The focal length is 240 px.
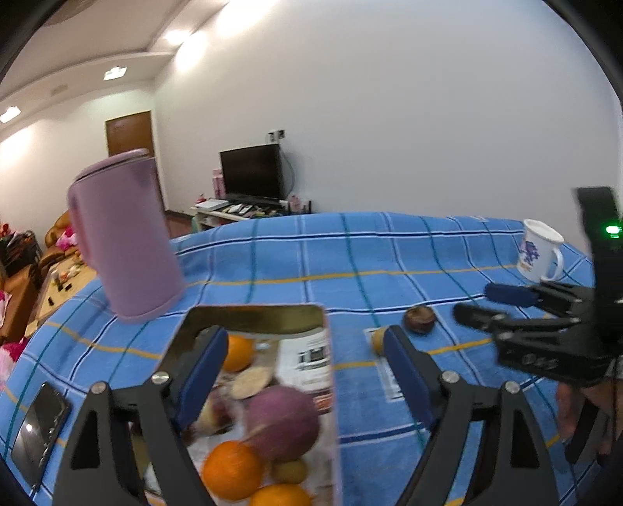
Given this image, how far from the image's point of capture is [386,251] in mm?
381

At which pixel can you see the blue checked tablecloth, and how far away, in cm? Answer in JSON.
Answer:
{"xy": [389, 248], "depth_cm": 38.2}

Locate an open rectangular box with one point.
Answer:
(257, 389)

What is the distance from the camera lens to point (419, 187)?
4.022ft

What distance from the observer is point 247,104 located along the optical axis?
67.52 inches

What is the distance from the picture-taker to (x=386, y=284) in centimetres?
32.8

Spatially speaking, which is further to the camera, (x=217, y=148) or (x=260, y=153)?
(x=217, y=148)

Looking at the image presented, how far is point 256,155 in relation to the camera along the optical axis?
68.18 inches

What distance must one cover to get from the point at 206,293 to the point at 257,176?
168.9 cm

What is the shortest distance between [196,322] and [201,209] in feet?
7.172

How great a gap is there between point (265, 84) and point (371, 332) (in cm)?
205.5

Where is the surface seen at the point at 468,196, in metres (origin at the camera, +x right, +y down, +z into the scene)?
(0.905, -0.386, 1.053)

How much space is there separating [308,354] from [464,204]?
1.311 meters

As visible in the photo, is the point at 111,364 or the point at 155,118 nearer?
the point at 111,364

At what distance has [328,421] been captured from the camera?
6.34 inches

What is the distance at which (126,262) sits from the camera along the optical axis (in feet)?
0.810

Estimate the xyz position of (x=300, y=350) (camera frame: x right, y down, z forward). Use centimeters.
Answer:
(-0.4, 8.7, 23.4)

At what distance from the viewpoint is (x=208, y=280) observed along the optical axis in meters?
0.366

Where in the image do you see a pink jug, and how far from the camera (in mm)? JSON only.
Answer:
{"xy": [125, 238], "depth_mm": 237}

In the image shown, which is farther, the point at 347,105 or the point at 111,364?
the point at 347,105

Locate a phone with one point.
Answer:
(38,424)

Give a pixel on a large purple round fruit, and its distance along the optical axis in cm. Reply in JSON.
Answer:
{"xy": [284, 420], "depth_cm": 11.7}
